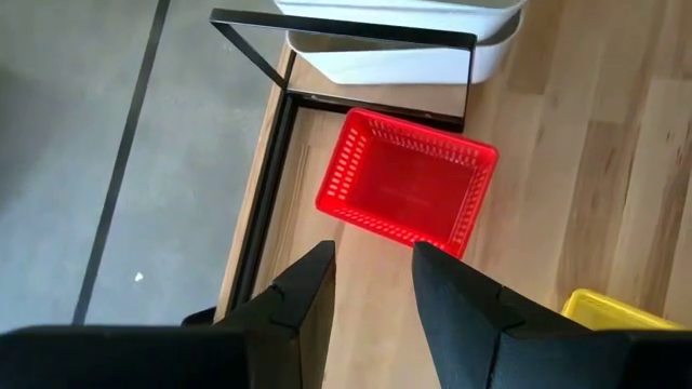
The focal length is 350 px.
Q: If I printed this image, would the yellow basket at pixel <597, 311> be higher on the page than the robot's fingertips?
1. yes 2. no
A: 2. no
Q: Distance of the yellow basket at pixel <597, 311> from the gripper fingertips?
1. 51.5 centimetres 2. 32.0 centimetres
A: 2. 32.0 centimetres
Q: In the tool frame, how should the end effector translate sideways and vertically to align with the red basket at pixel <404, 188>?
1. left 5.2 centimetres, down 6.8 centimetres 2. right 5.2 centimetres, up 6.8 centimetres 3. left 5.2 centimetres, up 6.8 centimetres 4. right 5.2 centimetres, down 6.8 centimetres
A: 4. right 5.2 centimetres, down 6.8 centimetres
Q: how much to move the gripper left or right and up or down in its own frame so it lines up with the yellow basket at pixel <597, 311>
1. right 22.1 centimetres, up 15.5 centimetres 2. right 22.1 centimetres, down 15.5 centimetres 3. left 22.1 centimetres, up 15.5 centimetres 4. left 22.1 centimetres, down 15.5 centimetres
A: 2. right 22.1 centimetres, down 15.5 centimetres
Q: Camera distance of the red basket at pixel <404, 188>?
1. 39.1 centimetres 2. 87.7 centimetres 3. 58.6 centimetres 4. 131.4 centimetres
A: 1. 39.1 centimetres
